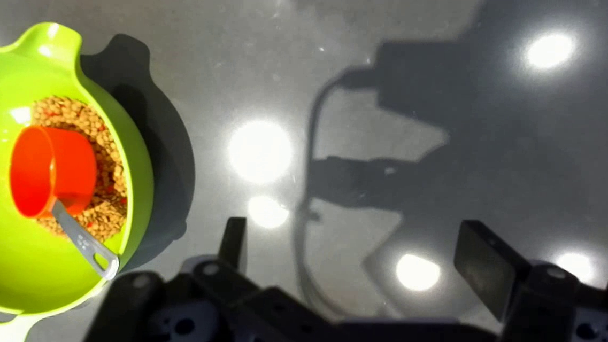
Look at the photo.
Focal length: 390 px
(1) Width of the red measuring cup at 54,158 please.
Solution: approx. 7.2 centimetres
(2) Estimate depth: the bowl at 14,267.
Solution: approx. 31.2 centimetres
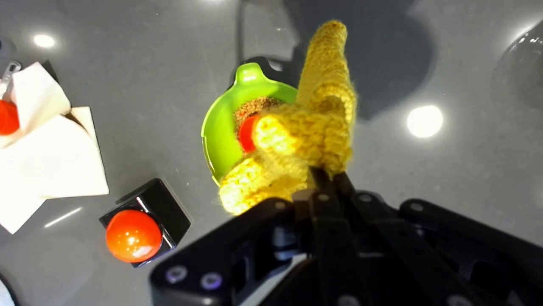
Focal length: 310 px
(3) Width of the red button at 132,230 please.
Solution: approx. 8.3 centimetres
(4) Estimate depth: the red button at 132,230.
Solution: approx. 48.5 centimetres
